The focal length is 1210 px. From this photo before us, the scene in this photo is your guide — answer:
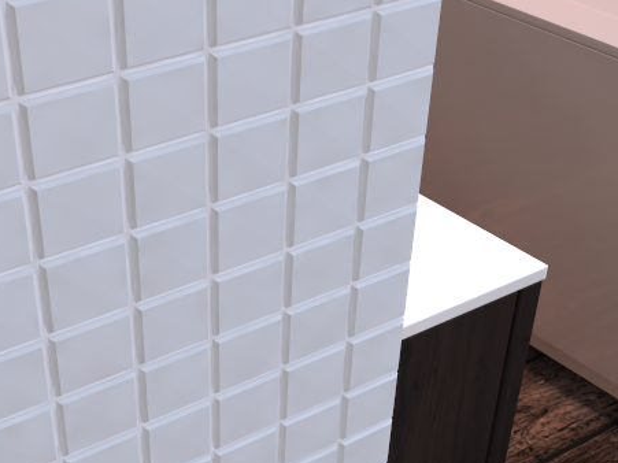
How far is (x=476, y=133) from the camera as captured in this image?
6.64 feet

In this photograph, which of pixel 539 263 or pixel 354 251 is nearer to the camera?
pixel 354 251

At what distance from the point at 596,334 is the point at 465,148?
37 centimetres

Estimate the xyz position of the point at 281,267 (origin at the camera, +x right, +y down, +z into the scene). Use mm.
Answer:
(-6, 8, 281)

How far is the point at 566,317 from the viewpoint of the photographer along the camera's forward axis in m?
2.04

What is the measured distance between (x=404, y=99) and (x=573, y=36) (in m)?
1.57

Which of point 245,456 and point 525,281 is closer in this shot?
point 245,456

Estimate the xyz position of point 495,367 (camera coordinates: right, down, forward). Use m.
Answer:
(0.13, 0.10, 0.86)

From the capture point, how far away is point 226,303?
0.27 meters

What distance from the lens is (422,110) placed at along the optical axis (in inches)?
11.2

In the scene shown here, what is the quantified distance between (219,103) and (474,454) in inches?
27.6

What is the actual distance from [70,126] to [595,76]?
1635 millimetres

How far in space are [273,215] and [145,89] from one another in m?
0.05

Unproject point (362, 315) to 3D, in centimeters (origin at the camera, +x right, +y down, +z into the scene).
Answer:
(1, 2, 31)

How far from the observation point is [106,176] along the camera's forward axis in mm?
234

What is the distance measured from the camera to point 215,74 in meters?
0.24

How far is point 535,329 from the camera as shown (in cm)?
212

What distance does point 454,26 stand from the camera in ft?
6.49

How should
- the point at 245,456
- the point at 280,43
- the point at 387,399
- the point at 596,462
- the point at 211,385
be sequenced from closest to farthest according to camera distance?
1. the point at 280,43
2. the point at 211,385
3. the point at 245,456
4. the point at 387,399
5. the point at 596,462

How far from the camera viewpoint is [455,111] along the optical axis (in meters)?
2.04

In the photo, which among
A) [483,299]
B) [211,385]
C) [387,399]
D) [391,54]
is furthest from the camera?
[483,299]

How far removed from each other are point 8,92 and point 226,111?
50 millimetres
